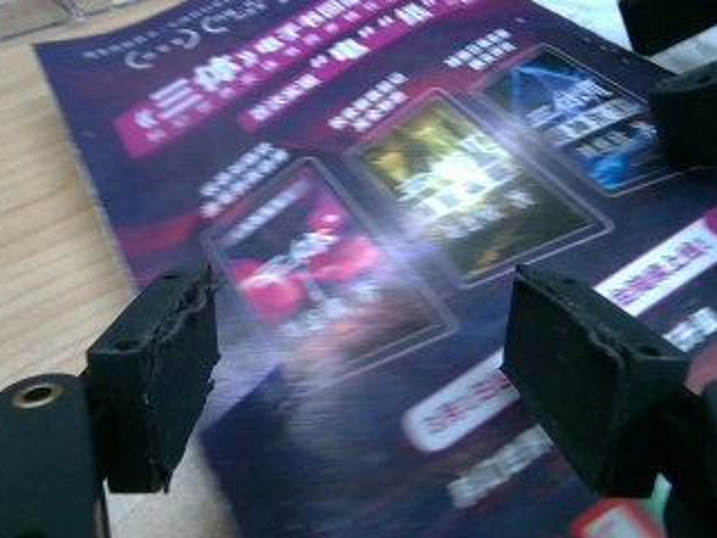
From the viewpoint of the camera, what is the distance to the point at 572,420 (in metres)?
0.078

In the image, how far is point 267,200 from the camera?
0.144 metres

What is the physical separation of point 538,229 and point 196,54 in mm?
142

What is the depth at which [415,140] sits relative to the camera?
153 mm

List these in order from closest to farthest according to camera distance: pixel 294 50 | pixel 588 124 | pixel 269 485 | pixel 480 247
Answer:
pixel 269 485
pixel 480 247
pixel 588 124
pixel 294 50

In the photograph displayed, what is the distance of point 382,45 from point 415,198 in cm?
7.3

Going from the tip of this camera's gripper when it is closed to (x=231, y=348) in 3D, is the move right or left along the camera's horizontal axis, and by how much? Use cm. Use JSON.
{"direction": "left", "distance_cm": 3.0}

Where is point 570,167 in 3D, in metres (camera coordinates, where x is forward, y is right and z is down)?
(0.144, 0.060, -0.029)

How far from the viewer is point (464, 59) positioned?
172mm

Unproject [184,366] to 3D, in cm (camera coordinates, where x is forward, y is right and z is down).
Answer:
(7.8, -2.9, 1.6)

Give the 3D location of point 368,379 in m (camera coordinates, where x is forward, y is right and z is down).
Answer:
(0.114, 0.002, 0.026)

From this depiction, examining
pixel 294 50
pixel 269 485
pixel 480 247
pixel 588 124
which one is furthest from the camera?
pixel 294 50

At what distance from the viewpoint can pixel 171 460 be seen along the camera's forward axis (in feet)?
0.238

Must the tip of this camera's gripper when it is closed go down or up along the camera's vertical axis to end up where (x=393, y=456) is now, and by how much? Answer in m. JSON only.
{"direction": "down", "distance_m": 0.032}

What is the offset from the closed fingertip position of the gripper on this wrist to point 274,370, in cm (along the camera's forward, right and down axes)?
(0.1, -2.0, 1.7)

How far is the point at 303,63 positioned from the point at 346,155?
0.050m

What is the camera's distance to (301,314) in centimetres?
12.3

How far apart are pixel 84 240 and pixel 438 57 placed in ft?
0.452

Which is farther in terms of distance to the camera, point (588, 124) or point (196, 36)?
point (196, 36)

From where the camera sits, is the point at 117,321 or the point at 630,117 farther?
the point at 630,117

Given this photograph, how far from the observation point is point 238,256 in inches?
5.24

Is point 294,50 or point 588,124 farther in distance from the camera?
point 294,50

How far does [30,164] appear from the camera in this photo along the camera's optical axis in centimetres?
17.7

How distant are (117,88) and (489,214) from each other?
0.468ft

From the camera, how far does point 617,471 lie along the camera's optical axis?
0.070m

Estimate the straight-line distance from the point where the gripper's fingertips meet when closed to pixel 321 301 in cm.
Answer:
1.5
